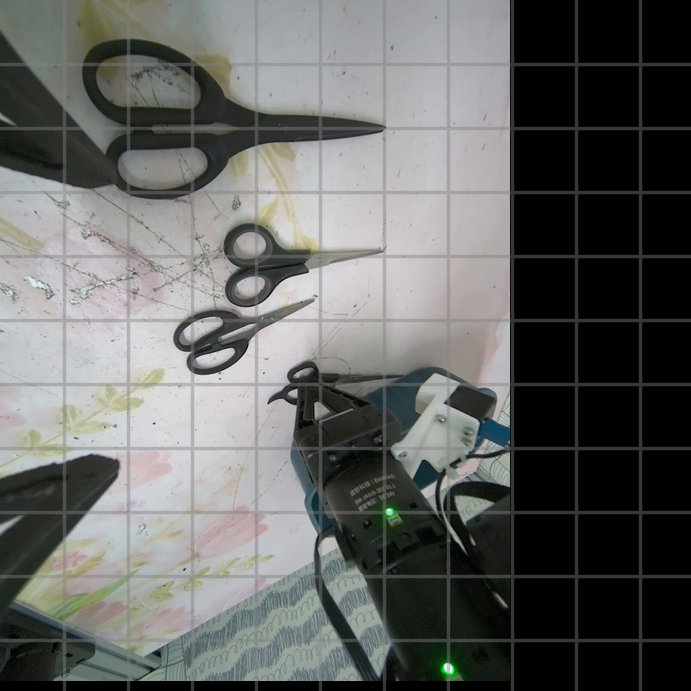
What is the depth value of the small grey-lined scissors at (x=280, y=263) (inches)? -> 8.6 inches.
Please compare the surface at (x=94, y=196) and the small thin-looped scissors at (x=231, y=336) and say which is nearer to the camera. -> The surface at (x=94, y=196) is closer to the camera.
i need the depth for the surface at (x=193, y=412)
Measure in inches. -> The camera is 11.0 inches from the surface at (x=193, y=412).
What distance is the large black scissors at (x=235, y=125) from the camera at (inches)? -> Roughly 6.4 inches.
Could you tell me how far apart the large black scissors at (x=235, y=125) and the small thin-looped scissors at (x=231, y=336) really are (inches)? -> Just about 5.9 inches.
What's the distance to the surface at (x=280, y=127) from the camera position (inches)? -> 6.6 inches, roughly.
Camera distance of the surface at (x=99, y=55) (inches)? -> About 5.0 inches from the camera.
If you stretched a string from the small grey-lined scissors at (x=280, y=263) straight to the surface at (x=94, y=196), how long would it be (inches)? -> That's roughly 4.8 inches.
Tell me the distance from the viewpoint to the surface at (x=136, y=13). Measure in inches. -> Roughly 5.1 inches from the viewpoint.
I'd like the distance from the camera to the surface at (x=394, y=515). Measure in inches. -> 6.9 inches from the camera.
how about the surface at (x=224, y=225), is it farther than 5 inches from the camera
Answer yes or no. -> Yes.
